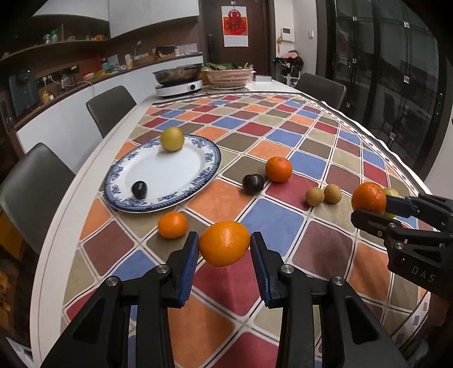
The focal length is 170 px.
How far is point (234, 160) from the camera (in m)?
0.301
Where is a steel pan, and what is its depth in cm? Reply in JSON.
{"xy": [179, 76], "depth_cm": 65.9}
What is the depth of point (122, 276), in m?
0.158
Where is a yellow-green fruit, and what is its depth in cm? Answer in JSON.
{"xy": [172, 138], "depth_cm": 30.5}
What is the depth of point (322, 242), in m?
0.177
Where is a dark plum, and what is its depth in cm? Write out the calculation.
Pixel: (253, 184)
Opposite edges: (242, 184), (264, 184)
Size in the image = 264 − 242 = 22 px
Real size ≈ 3.0 cm
Distance = focal length × real size / size in the image = 170 × 3.0 / 22 = 23.2 cm
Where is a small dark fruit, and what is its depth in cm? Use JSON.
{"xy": [140, 189], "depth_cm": 23.0}
